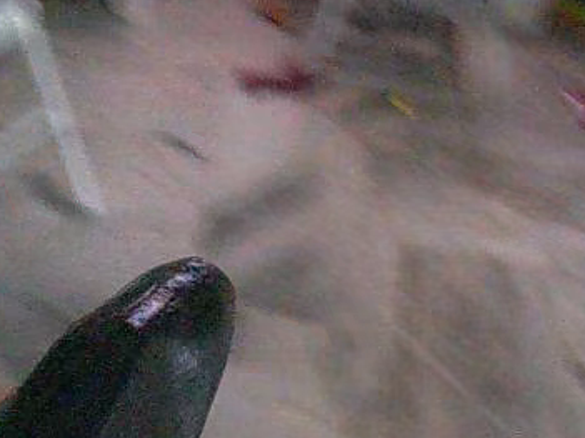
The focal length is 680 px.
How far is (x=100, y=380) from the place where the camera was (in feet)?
0.226

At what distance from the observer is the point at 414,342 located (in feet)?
3.616

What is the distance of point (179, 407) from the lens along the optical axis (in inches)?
3.12

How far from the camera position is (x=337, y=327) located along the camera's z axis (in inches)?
43.68

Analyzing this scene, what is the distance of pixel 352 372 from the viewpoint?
3.400 ft

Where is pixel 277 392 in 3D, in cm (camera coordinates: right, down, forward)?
(-2.1, 25.6, 99.4)

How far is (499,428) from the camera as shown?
98.3 centimetres

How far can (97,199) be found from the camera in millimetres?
1294

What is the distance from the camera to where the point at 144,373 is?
0.241ft

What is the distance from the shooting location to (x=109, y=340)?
7.7 centimetres
